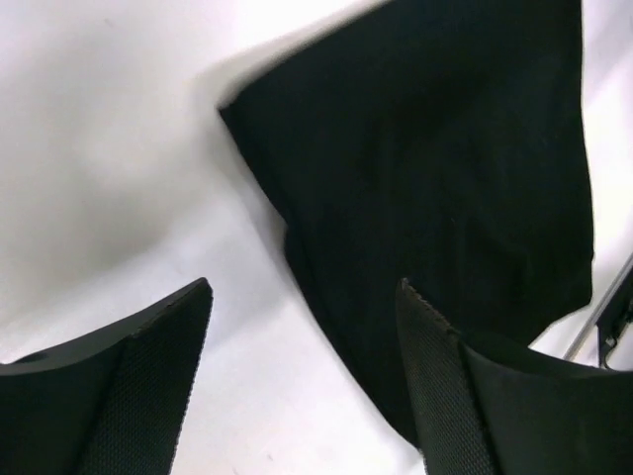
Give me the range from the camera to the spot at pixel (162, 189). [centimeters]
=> The depth is 16.4 centimeters.
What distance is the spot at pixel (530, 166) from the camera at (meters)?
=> About 0.335 meters.
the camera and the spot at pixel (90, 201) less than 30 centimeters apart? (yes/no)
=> Yes.
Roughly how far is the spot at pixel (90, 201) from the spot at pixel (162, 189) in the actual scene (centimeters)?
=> It comes to 2.8 centimeters.
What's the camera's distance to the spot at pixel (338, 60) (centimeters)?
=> Estimated at 19.7 centimeters.
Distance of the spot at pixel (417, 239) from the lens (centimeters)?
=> I'd say 26.3 centimeters.
